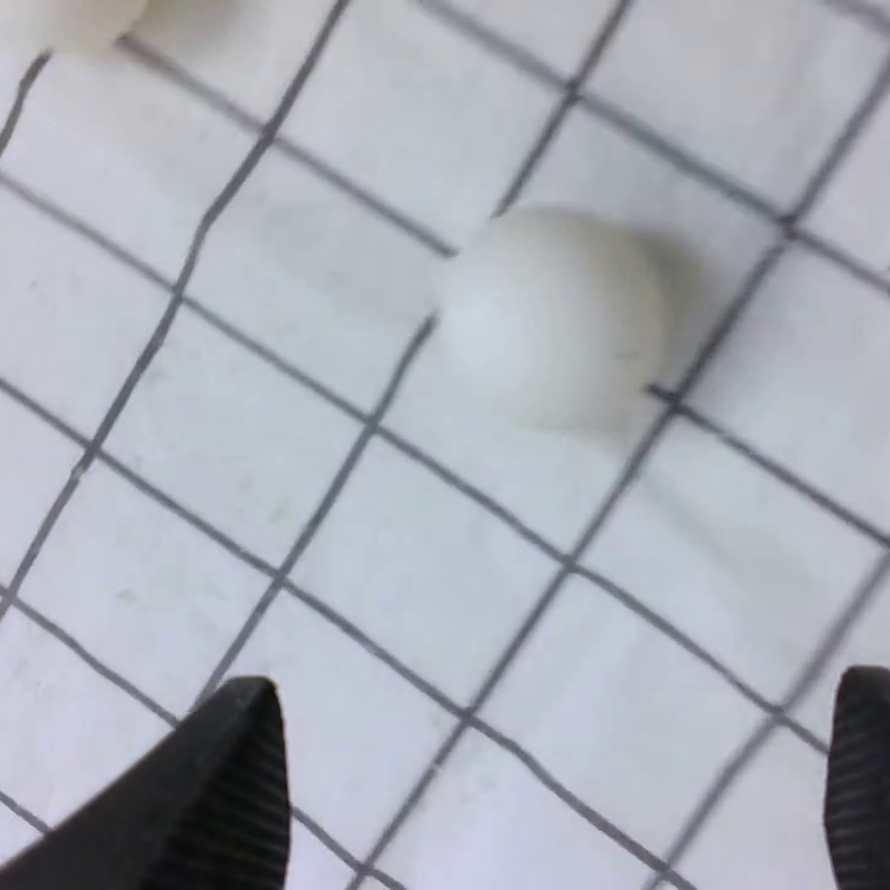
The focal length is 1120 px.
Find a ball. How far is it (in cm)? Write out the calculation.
Location: (549, 286)
Endpoints: (439, 318), (665, 318)
Size in pixels = 665 − 439 = 226 px
Physical size ≈ 4.1 cm
Depth = focal length × physical size / size in pixels = 1120 × 4.1 / 226 = 20.3 cm
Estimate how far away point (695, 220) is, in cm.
21.1
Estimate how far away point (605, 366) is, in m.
0.20
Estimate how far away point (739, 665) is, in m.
0.21
